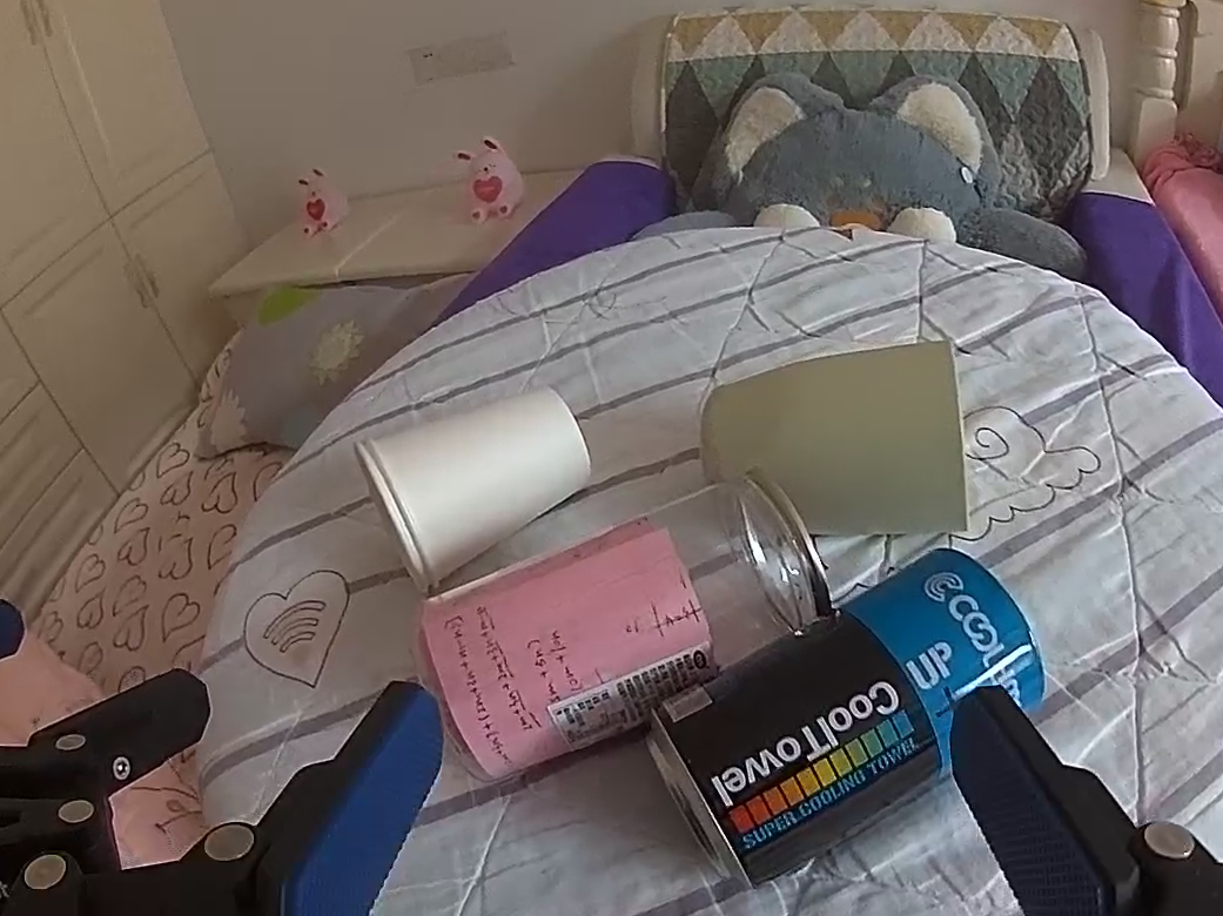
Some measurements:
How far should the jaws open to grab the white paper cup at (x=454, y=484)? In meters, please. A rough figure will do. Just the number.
0.06
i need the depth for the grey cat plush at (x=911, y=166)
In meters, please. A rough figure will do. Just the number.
0.86
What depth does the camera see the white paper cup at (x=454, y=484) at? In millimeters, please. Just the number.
288
